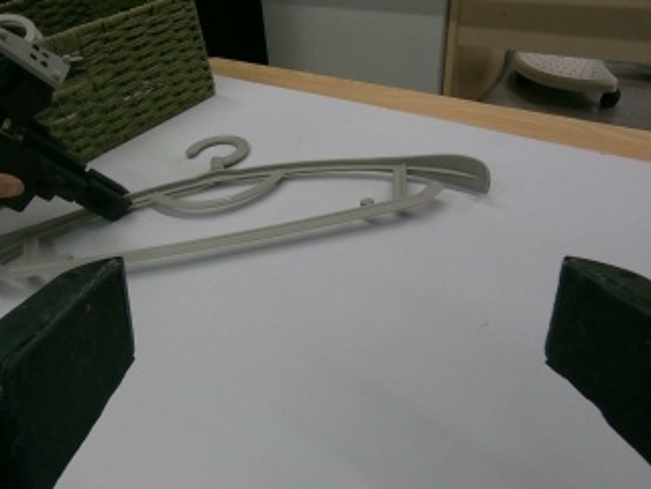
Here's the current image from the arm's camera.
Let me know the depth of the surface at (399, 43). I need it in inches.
~58.5 inches
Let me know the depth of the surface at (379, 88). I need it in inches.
~21.7 inches
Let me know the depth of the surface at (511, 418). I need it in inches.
~8.6 inches
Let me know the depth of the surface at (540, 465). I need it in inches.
~7.9 inches
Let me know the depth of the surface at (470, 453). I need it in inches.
~8.1 inches
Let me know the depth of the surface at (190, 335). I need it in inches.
~10.6 inches
